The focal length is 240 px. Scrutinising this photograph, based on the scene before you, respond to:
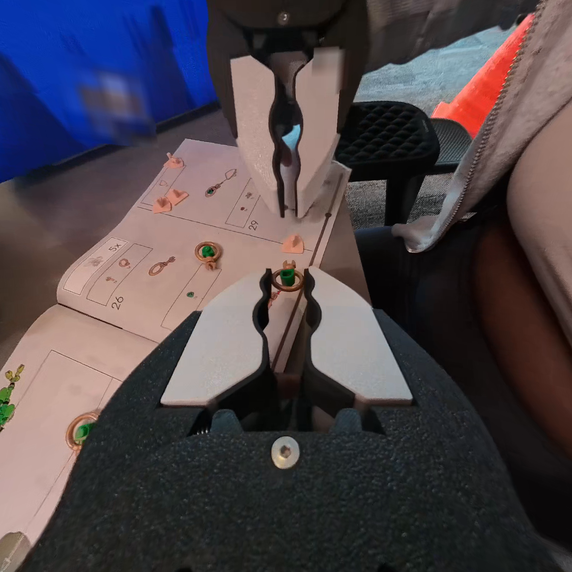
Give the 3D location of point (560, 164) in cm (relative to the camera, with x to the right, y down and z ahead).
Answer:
(15.8, -7.0, 13.8)

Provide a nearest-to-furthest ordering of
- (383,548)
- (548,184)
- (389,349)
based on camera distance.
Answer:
1. (383,548)
2. (389,349)
3. (548,184)

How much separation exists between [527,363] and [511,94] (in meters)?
0.172

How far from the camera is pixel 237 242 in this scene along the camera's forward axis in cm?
19.3

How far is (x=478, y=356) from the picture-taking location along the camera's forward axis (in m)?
0.198

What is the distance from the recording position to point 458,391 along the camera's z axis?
64 millimetres

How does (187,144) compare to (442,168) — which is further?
(442,168)

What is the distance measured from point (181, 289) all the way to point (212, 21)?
163 millimetres

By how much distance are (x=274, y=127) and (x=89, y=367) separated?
7.82 inches

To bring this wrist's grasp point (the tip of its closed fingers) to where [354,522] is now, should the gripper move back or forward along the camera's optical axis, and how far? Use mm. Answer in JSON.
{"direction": "back", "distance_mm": 103}

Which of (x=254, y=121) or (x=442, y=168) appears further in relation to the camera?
(x=442, y=168)

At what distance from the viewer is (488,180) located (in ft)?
0.604

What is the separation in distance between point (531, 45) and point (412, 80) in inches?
73.65

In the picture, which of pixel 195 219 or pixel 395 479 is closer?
pixel 395 479

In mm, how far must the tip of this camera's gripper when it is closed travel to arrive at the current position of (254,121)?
96

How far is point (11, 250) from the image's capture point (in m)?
0.207

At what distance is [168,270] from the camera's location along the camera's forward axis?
186 mm

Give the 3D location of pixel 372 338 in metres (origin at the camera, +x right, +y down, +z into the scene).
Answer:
(0.029, 0.018, 0.081)

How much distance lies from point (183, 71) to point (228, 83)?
0.132 meters

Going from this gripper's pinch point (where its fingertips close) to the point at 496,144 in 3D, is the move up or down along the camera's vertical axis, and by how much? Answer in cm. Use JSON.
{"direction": "up", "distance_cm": 8.8}

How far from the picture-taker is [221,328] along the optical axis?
86mm

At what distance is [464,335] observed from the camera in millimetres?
209

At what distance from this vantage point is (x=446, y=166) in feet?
0.994

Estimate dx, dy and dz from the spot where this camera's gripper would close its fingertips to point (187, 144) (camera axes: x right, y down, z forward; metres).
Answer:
(-0.103, -0.139, 0.108)

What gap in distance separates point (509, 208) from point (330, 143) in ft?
0.461

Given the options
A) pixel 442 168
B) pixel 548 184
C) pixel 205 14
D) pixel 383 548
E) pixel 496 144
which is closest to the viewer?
pixel 383 548

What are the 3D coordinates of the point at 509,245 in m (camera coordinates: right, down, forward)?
(0.175, -0.032, 0.188)
